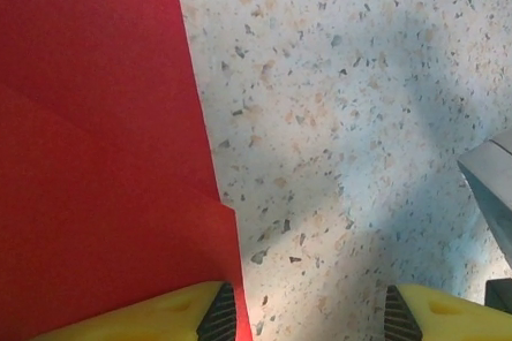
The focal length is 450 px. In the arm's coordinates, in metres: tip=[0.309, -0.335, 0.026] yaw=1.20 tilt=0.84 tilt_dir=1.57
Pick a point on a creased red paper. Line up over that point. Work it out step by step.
Creased red paper: at (50, 93)
Going straight down, the gripper lands at: (259, 277)
Gap right in the picture ≈ -0.041 m
Gap up in the picture ≈ 0.045 m
Picture right, in the arm's axes = (cos(yaw), sin(yaw)) = (cos(1.20), sin(1.20)) = (0.362, 0.932)
Picture up, in the arm's axes = (-sin(yaw), cos(yaw)) = (-0.932, 0.362)
Move = gap right × picture right + gap up × picture up = -0.041 × (0.362, 0.932) + 0.045 × (-0.932, 0.362) = (-0.057, -0.022) m
Target = tip + move = (0.309, -0.335) + (-0.057, -0.022) = (0.252, -0.357) m
Distance to move = √((-0.057)² + (-0.022)²) = 0.061 m
Lined up before the move (within 0.02 m)? 0.061 ≥ 0.02, so no
